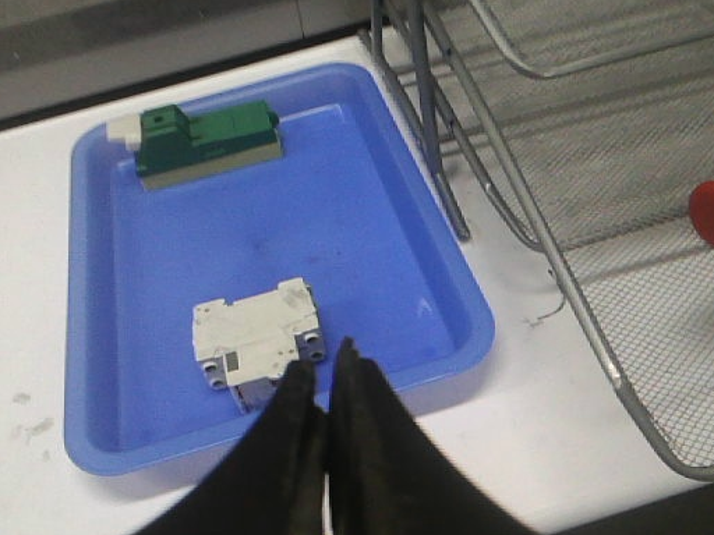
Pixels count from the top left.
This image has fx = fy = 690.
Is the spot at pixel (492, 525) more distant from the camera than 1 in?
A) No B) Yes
B
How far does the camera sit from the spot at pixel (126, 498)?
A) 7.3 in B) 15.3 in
B
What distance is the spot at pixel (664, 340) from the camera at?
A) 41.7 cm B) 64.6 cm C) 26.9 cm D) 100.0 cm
A
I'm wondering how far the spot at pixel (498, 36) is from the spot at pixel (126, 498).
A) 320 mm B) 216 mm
A
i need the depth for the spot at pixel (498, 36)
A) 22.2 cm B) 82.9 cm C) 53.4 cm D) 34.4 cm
D
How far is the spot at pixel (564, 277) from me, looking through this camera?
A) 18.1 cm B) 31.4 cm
B
